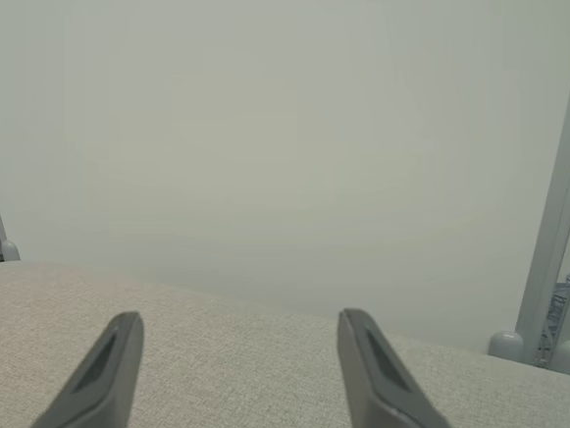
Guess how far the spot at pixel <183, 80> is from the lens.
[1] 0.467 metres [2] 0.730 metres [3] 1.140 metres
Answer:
2
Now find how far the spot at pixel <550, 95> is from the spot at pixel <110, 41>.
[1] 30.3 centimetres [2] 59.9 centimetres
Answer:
2
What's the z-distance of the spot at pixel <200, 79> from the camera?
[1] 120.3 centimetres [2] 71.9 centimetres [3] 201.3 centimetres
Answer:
2
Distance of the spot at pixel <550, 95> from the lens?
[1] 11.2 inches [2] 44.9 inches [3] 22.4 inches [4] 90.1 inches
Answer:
3
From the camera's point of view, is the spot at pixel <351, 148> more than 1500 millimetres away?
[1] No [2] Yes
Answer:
1
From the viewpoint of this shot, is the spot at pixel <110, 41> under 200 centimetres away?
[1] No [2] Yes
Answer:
2
